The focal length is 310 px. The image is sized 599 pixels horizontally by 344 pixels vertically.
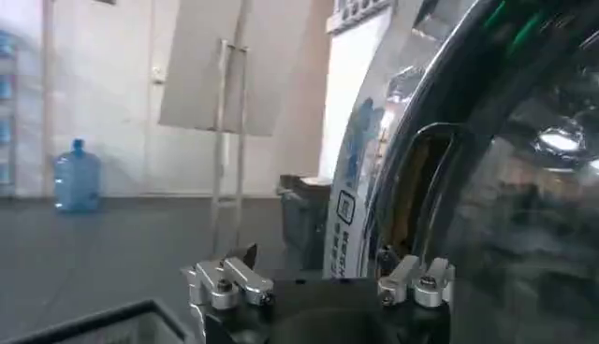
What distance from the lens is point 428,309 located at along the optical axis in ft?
0.432

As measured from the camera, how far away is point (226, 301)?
0.424 ft
